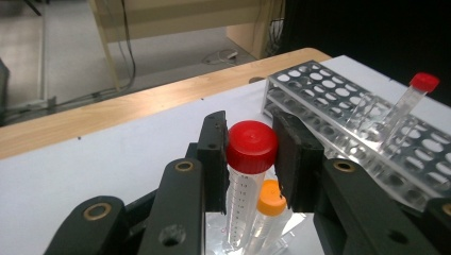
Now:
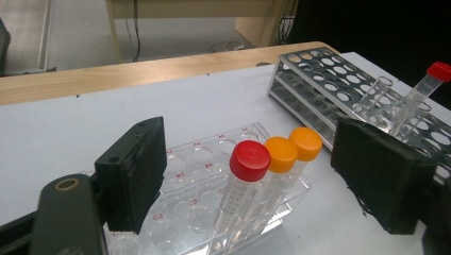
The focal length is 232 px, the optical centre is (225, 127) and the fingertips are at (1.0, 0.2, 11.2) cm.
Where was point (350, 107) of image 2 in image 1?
[341, 123]
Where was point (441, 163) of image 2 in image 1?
[435, 172]
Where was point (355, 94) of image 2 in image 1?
[345, 108]
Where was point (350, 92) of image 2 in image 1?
[340, 107]
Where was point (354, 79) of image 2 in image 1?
[343, 92]
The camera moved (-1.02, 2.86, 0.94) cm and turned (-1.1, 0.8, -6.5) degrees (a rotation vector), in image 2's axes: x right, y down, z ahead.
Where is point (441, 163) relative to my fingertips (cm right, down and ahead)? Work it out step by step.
In image 1: (435, 172)
Lens distortion: small
Corrected for the turn = (435, 172) rotated by (1.1, -0.8, 6.5) degrees = (422, 190)
Parallax in y = 190 - 163 = 27 px
Pixels from centre = 190 - 127 = 63 px
Depth = (focal length × move down - pixels from centre × move ahead) / parallax = (232 × 2.86 - 63 × 0.94) / 27 = (663.52 - 59.22) / 27 = 604.3 / 27 = 22.4 cm
Right of the camera ≈ 21.1 cm
Down from the camera ≈ 3.5 cm
From the fingertips = (right, down, depth) - fingertips = (21.1, 3.5, 22.4) - (1.0, 0.2, 11.2) = (20.1, 3.3, 11.2) cm
If I closed now, would that point be between the fingertips? no
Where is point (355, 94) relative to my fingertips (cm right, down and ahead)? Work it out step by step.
In image 1: (345, 108)
Lens distortion: small
Corrected for the turn = (345, 108) rotated by (1.1, -0.8, 6.5) degrees = (343, 117)
Parallax in y = 117 - 94 = 23 px
Pixels from centre = 117 - 127 = -10 px
Depth = (focal length × move down - pixels from centre × move ahead) / parallax = (232 × 2.86 - (-10) × 0.94) / 23 = (663.52 - (-9.4)) / 23 = 672.92 / 23 = 29.3 cm
Right of the camera ≈ 16.6 cm
Down from the camera ≈ -4.3 cm
From the fingertips = (right, down, depth) - fingertips = (16.6, -4.3, 29.3) - (1.0, 0.2, 11.2) = (15.6, -4.5, 18.1) cm
If I closed now, would that point be between the fingertips? no
